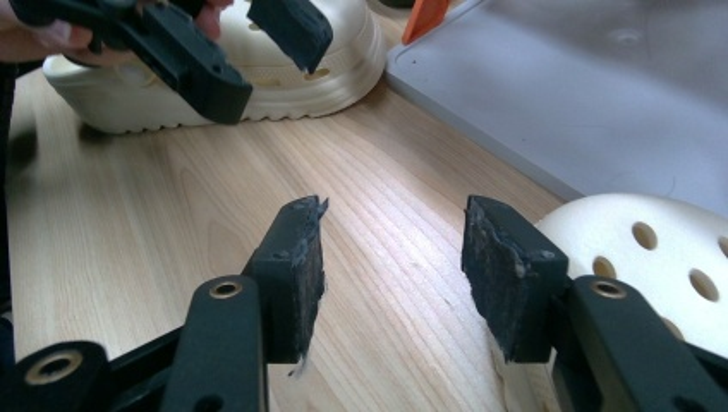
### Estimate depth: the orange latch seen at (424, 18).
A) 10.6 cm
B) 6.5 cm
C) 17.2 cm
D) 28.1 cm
D) 28.1 cm

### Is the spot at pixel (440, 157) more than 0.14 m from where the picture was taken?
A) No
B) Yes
B) Yes

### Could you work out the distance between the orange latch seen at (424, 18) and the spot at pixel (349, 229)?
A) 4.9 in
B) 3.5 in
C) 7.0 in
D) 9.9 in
C) 7.0 in

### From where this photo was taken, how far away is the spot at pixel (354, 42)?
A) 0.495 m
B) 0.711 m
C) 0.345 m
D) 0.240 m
D) 0.240 m

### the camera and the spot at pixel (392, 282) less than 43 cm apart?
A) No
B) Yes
B) Yes

